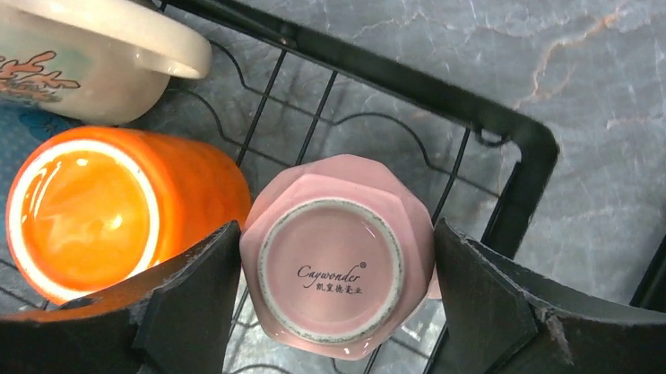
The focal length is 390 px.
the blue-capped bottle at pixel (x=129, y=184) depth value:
Blue-capped bottle not found
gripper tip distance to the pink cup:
2.6 cm
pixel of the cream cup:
(x=64, y=56)
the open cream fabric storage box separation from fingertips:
No open cream fabric storage box visible
